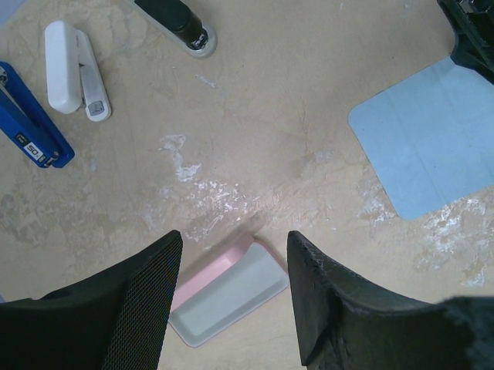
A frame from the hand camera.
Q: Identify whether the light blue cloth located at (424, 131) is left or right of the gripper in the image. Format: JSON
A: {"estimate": "right"}
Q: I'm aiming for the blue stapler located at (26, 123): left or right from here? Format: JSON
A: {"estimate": "left"}
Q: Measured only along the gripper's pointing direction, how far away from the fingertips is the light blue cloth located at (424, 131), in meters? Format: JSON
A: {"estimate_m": 0.167}
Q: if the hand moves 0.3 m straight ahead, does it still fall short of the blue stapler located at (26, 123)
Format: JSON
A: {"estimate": false}
